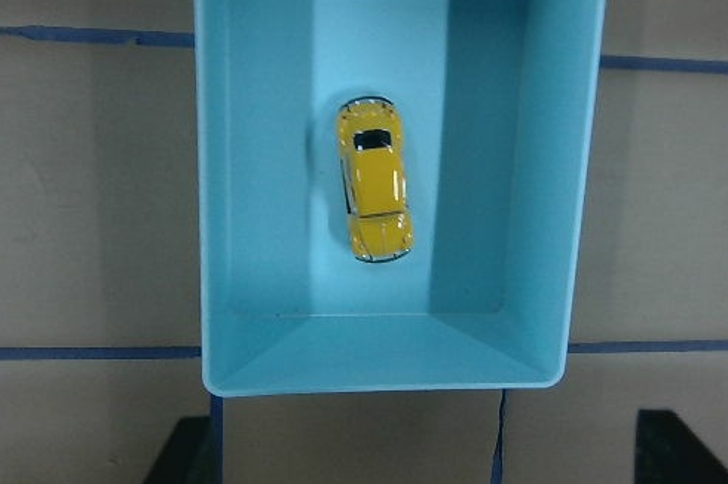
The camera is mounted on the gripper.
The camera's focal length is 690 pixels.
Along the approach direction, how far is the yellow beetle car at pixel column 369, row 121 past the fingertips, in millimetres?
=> 338
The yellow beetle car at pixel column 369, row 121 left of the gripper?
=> yes
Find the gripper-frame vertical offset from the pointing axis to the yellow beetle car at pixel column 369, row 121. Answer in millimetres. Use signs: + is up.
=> 63
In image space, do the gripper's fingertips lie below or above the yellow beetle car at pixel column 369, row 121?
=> below
